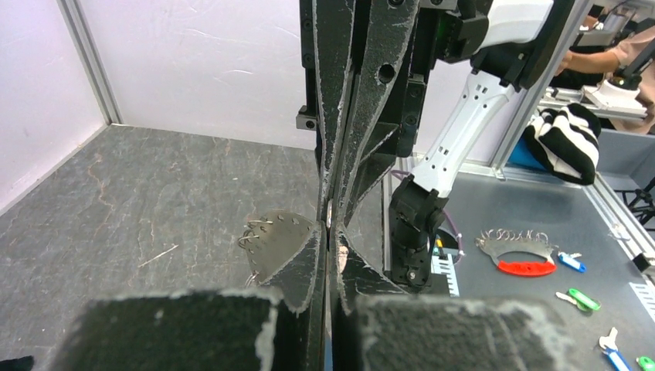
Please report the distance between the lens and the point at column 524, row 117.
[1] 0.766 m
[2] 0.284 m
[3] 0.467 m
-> 1
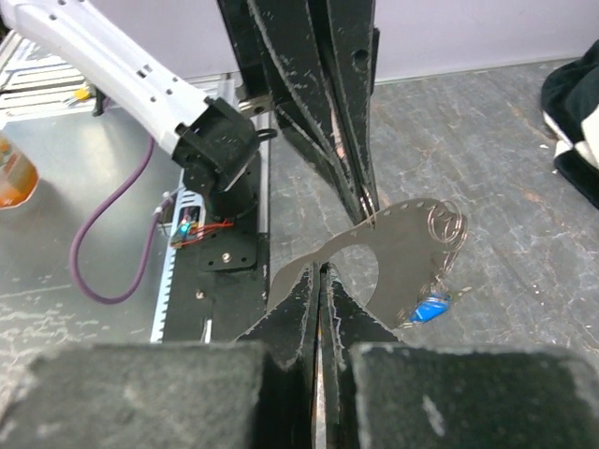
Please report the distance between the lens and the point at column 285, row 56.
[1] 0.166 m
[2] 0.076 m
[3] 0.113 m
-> 1
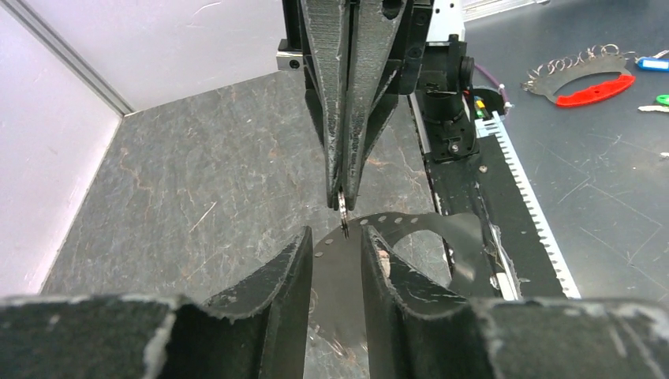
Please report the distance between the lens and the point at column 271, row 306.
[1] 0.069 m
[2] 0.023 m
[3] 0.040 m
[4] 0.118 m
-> 1
